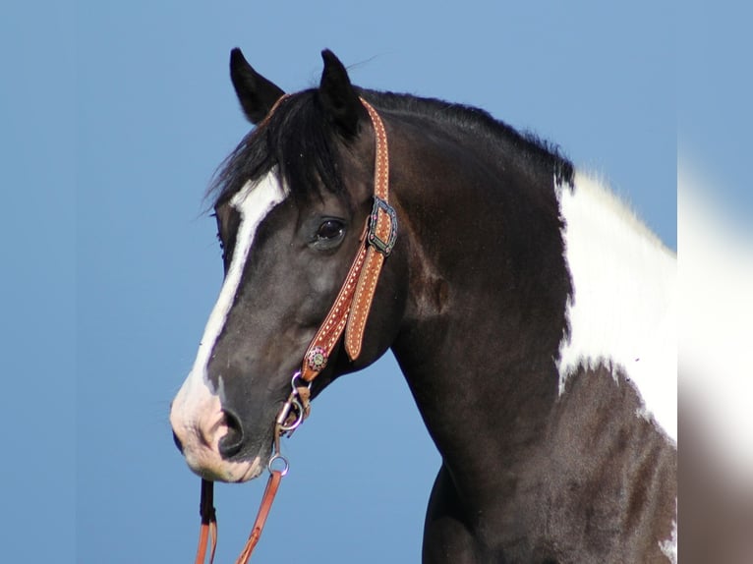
How much distance separates the camera from the metal buckle @ [375, 222]? (in meters) Roughly is fine. Return JSON.
Answer:
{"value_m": 2.0}
distance from the point at [210, 424] to the brown leather strap @ [360, 269]? (in meters) Roughly is fine. Return JSON.
Answer:
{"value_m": 0.3}
the depth at the brown leather strap @ [360, 269]? (in meters) Roughly is fine. Return JSON.
Answer:
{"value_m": 2.0}
What depth does the camera see the point at [296, 281] at? (in meters) Roughly is fine. Return JSON.
Answer:
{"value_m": 1.9}
Using depth, how far is the point at [419, 360] from the metal buckle @ [375, 222]? (in meters) Roughly is fine. Return JSON.
Answer:
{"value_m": 0.2}
Tell me how far into the scene the point at [210, 424] sits, measured from the camera. (in meters) Roughly is fine. Return JSON.
Answer:
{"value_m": 1.9}
